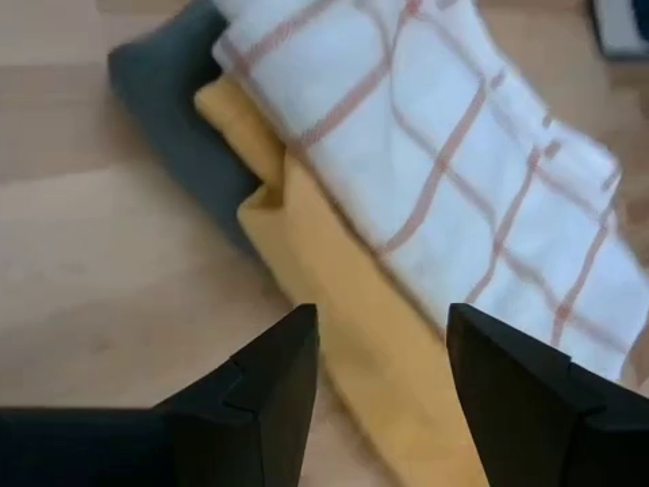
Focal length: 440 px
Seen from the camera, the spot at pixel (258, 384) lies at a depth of 0.064 m.
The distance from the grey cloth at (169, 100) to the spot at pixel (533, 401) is 0.153 m.
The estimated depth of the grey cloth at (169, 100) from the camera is 0.163 m.
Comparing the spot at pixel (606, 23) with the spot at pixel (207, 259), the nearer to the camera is the spot at pixel (207, 259).
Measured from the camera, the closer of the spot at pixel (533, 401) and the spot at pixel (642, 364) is the spot at pixel (533, 401).
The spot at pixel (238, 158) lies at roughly 0.179 m from the camera.
